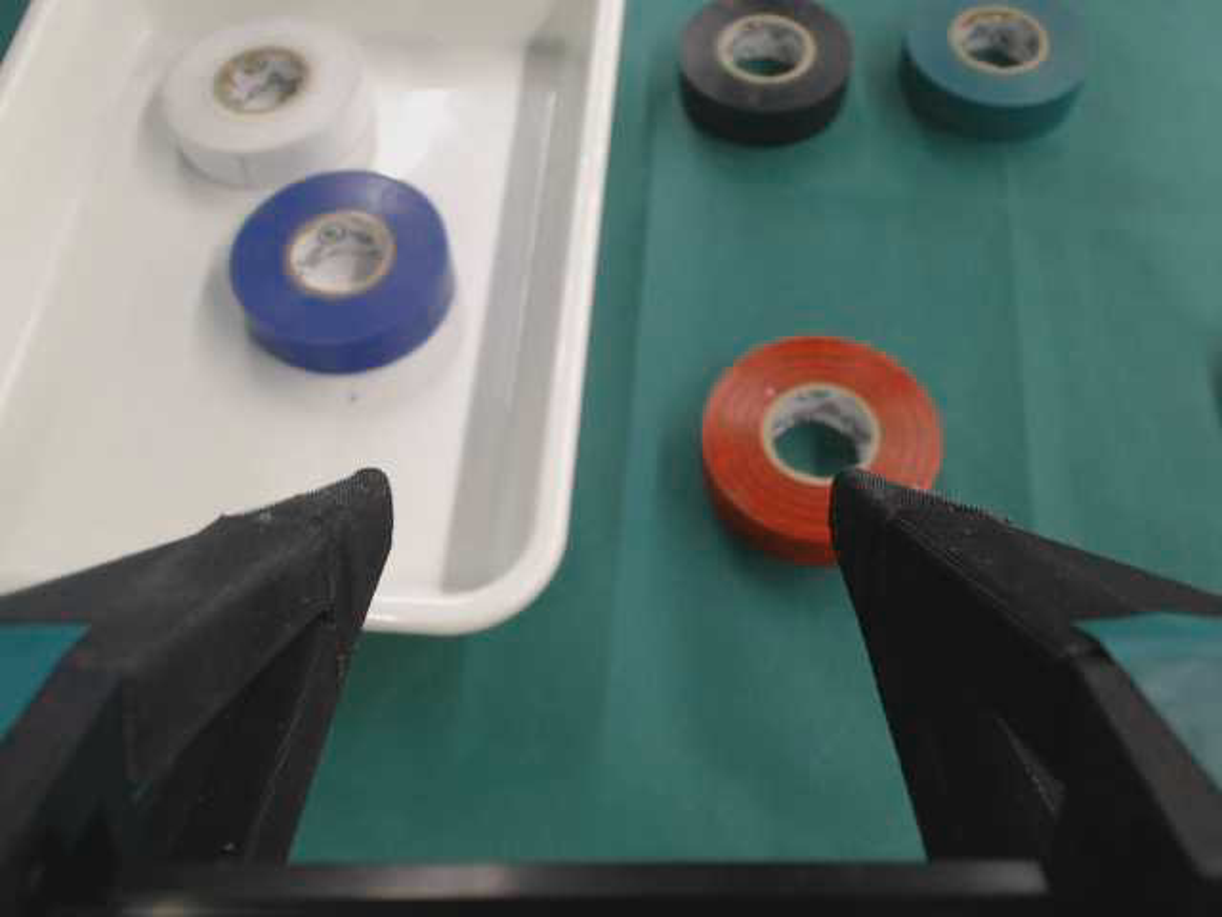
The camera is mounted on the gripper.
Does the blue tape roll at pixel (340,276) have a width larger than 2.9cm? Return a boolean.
true

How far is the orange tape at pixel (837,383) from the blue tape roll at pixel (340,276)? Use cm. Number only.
17.8

